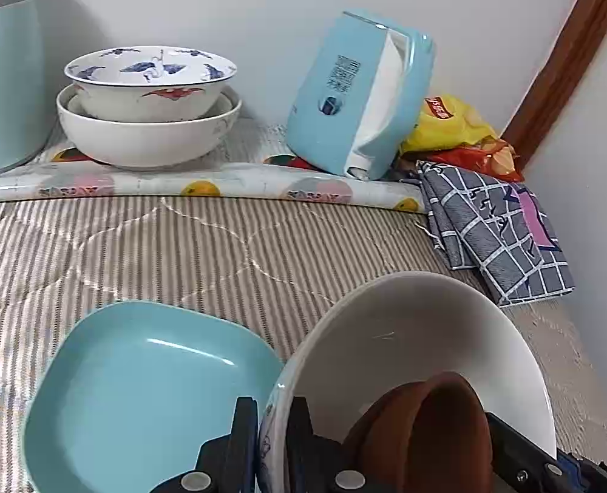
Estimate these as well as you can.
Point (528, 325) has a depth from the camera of 41.0 cm.
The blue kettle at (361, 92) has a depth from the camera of 38.7 cm.
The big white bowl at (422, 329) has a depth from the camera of 13.8 cm.
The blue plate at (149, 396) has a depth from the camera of 20.0 cm.
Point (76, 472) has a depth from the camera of 15.0 cm.
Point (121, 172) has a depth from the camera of 32.5 cm.
